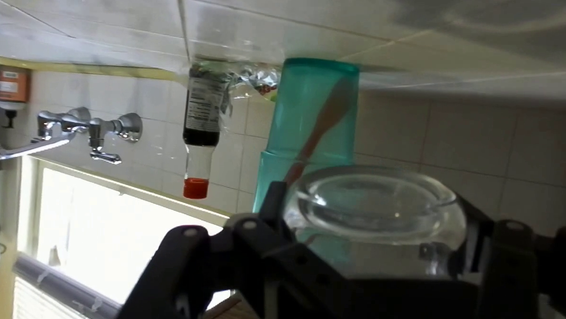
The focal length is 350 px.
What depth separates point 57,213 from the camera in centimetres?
117.3

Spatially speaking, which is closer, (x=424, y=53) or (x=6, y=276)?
(x=424, y=53)

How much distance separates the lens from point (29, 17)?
10.61 inches

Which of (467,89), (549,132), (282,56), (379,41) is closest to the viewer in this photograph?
(379,41)

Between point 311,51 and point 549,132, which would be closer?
point 311,51

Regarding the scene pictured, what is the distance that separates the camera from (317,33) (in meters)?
0.195

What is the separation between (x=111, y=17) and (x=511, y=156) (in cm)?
48.0

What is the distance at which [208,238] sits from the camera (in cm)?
11.1

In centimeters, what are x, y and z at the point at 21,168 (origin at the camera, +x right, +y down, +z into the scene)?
(-87.8, 2.9, 119.2)

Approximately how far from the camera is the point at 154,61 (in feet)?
1.556

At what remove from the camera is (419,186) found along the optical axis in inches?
6.31

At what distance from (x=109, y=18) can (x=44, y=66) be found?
1.015 m

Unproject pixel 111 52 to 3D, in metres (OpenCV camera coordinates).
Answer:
(-0.208, -0.130, 0.428)

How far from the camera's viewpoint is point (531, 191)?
17.67 inches

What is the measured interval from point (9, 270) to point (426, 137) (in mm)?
1434

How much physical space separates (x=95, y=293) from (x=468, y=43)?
45.15 inches

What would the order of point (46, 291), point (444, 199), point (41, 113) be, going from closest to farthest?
point (444, 199) → point (41, 113) → point (46, 291)

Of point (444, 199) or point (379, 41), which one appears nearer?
point (444, 199)

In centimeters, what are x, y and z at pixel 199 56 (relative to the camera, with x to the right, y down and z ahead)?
(-8.3, -10.2, 34.8)

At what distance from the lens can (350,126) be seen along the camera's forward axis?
0.983 ft

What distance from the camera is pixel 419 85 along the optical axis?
35.1 centimetres

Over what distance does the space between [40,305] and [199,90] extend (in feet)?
3.690

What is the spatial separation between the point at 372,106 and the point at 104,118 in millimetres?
714
